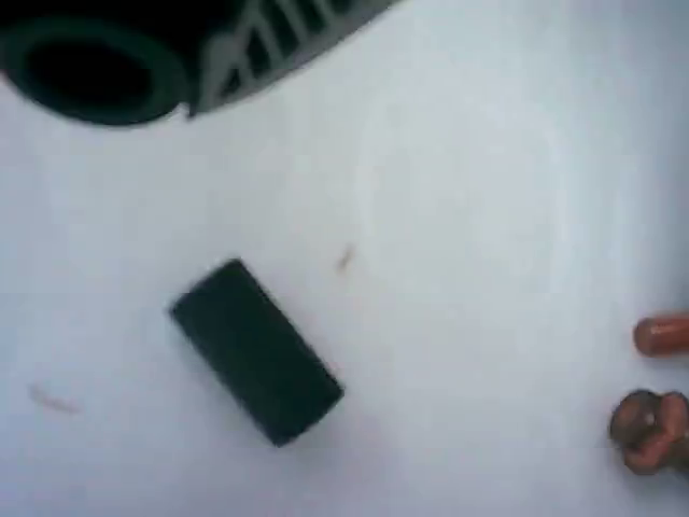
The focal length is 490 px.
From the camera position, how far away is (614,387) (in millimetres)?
244

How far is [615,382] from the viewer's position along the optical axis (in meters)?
0.244

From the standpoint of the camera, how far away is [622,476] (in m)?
0.256

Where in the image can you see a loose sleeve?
(256, 349)

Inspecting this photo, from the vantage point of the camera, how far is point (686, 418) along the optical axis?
0.753 ft

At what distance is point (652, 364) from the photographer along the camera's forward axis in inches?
9.37
